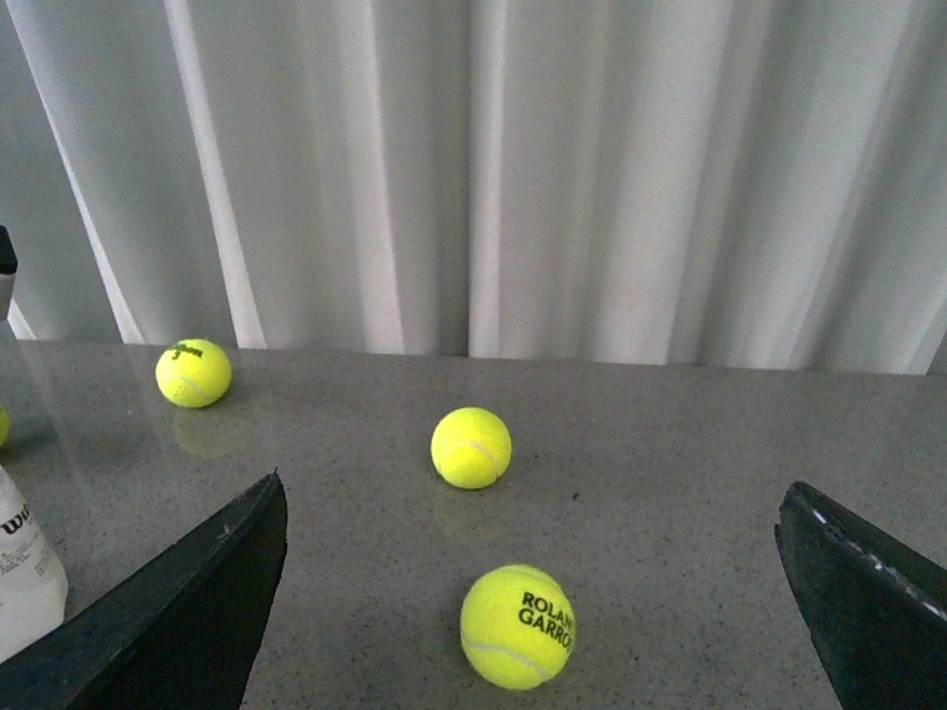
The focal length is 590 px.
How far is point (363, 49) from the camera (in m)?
0.527
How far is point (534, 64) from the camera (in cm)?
53.3
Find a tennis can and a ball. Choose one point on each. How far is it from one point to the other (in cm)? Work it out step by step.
Tennis can: pixel (22, 561), depth ≈ 32.9 cm
Ball: pixel (517, 627), depth ≈ 31.9 cm
Offset in the image plane ≈ 27.9 cm
Depth offset = 32.9 - 31.9 = 1.0 cm
Straight-line distance = sqrt(offset in the image plane^2 + depth offset^2) = sqrt(27.9^2 + 1.0^2) = 27.9 cm
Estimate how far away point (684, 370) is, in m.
0.683
